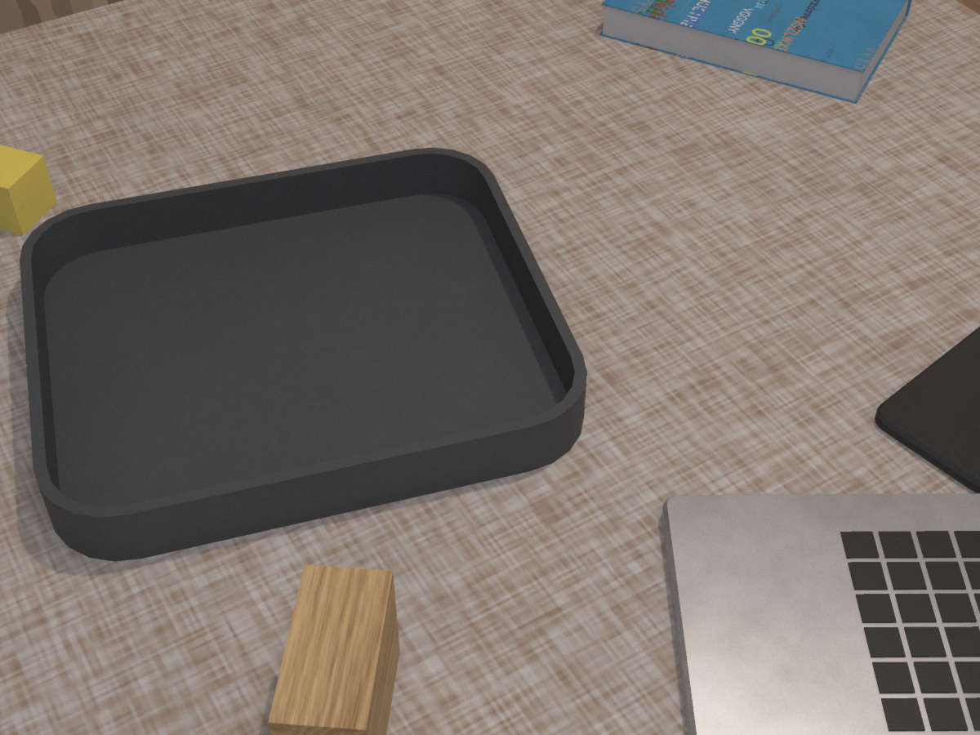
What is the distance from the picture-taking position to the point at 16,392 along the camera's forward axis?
75.6 centimetres

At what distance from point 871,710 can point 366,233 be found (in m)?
0.431

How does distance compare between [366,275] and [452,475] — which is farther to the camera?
[366,275]

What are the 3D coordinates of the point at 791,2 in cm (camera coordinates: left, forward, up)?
(-22.9, 101.1, 27.7)

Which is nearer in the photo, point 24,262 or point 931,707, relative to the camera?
point 931,707

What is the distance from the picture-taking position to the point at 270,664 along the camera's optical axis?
628 mm

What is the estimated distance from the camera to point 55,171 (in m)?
0.905

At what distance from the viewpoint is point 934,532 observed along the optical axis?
2.189 ft

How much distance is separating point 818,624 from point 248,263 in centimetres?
41.1

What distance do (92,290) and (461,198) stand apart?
9.50 inches

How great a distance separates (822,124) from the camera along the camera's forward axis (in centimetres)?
94.3

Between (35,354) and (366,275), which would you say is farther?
(366,275)

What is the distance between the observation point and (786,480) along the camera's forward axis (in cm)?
70.8

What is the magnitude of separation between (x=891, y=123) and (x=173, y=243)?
1.654 ft

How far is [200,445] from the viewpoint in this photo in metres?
0.723

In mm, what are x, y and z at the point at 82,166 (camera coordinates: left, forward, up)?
(278, 909, 137)

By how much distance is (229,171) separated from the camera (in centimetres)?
90.5
